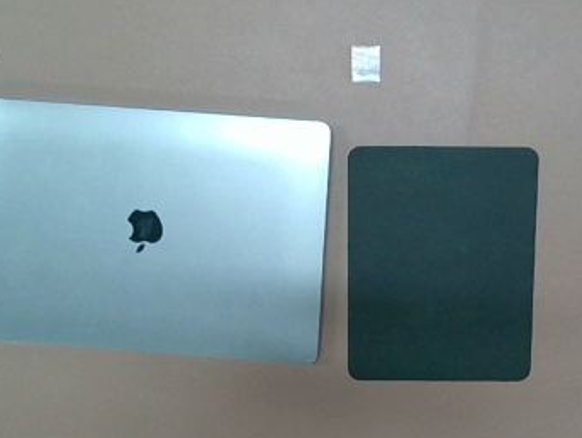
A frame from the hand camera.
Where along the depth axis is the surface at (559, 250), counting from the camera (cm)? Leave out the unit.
55
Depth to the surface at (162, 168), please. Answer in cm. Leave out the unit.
58
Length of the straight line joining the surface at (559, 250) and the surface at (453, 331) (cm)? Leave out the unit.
12
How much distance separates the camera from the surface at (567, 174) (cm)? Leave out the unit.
54
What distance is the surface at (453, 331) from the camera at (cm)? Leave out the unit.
57
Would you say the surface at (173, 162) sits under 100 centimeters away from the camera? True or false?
True
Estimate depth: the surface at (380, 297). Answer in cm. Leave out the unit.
57
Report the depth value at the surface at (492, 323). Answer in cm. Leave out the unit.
56
